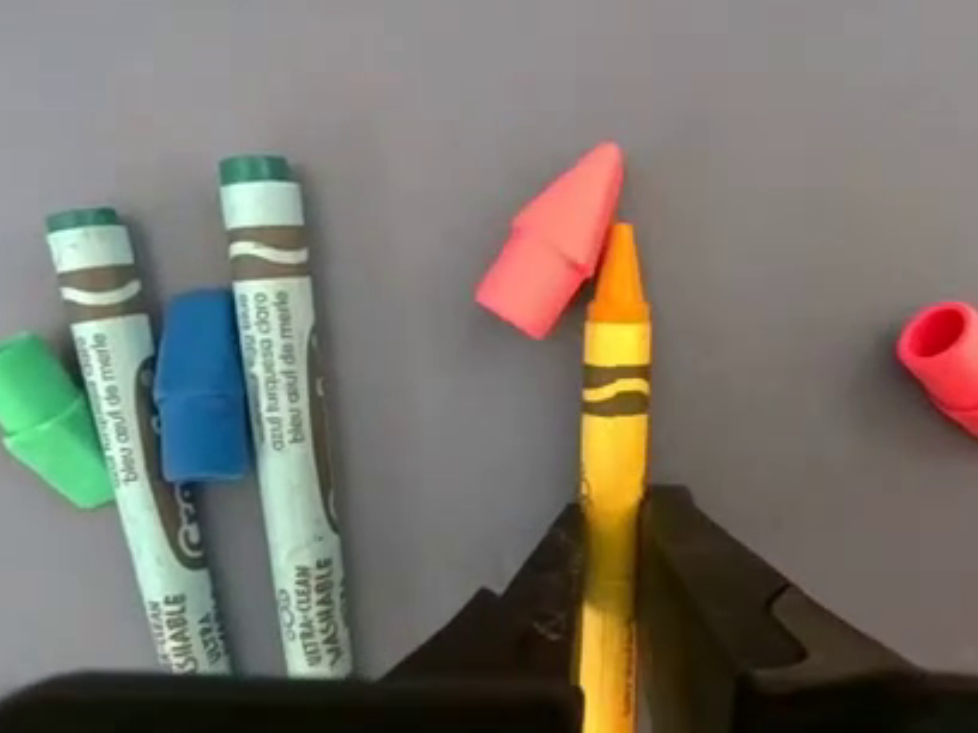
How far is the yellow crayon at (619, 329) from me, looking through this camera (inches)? 3.5
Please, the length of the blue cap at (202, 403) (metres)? 0.022
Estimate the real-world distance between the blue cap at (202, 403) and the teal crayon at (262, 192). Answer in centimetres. 2.5
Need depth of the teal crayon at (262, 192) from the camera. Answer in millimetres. 86
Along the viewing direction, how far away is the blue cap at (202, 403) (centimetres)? 9.0
